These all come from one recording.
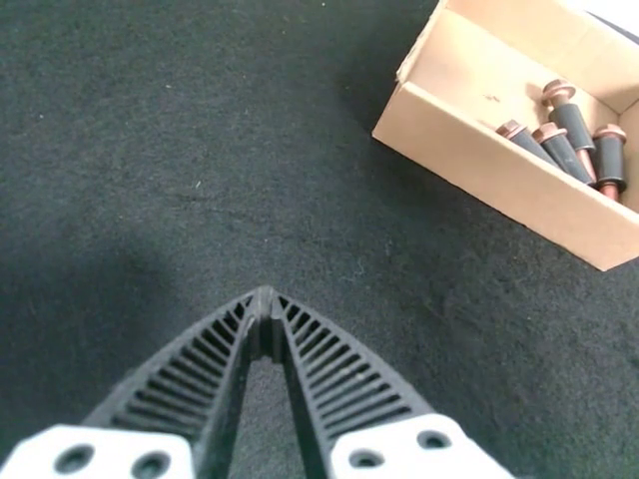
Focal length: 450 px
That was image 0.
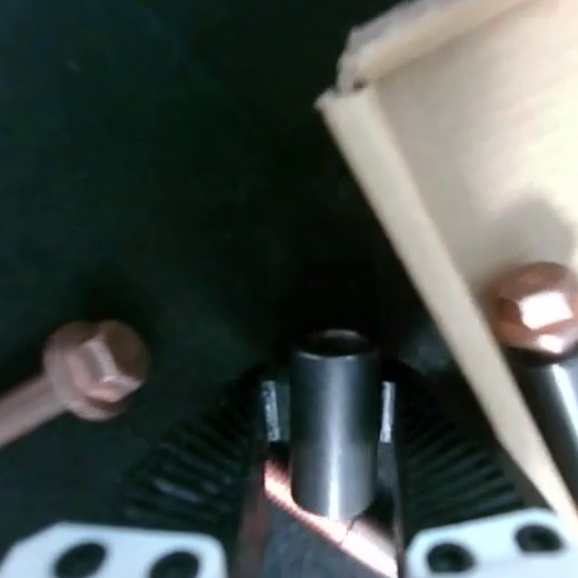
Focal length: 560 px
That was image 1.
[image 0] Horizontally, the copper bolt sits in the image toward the right.
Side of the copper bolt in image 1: left.
